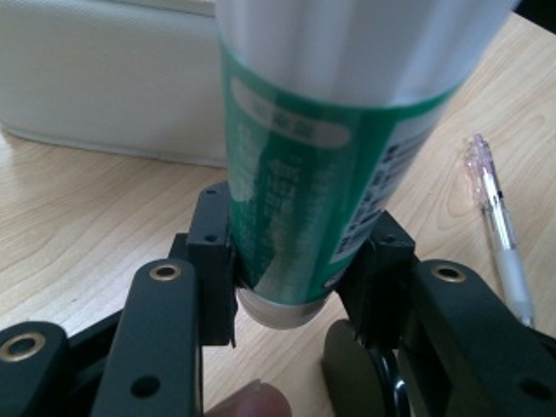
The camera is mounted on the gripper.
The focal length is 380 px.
Operator: What's the camera's distance to the surface at (94, 313) (meters)? Round it.
Robot: Roughly 0.16 metres.
Operator: What depth would a depth sensor at the camera report for the surface at (106, 191) (meters)? Round it.
Robot: That's 0.19 metres.
Operator: The surface at (271, 381) closer than 0.09 metres to the lens? Write 1 for yes and 0 for no.
Robot: 0
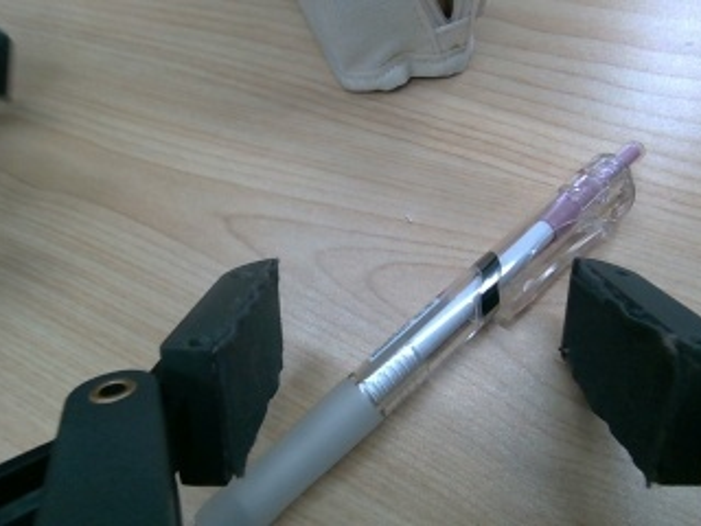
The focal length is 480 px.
Operator: What's the camera's distance to the surface at (112, 281) (meters)? Round it.
Robot: Roughly 0.13 metres.
Operator: What depth would a depth sensor at the camera report for the surface at (535, 345) (meters)? Round it.
Robot: That's 0.10 metres.
Operator: The surface at (456, 502) closer than 0.05 metres to the lens? Write 1 for yes and 0 for no.
Robot: 0
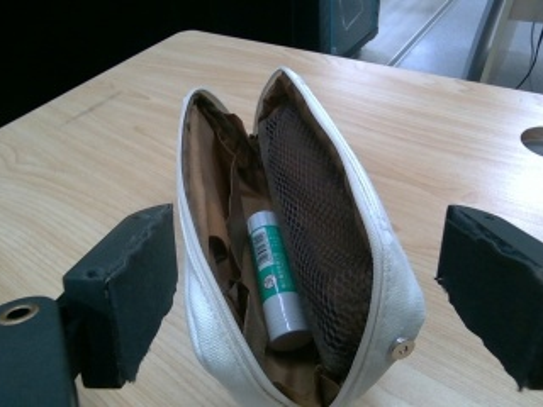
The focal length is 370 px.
Operator: What's the camera's distance to the soft white pouch located at (377, 255) (meters)? Round it.
Robot: Roughly 0.14 metres.
Operator: What depth would a depth sensor at the camera report for the glue stick located at (274, 275) (meters)? Round it.
Robot: That's 0.23 metres.
Operator: The surface at (506, 329) closer than 0.052 metres to the lens? Write 1 for yes and 0 for no.
Robot: 0
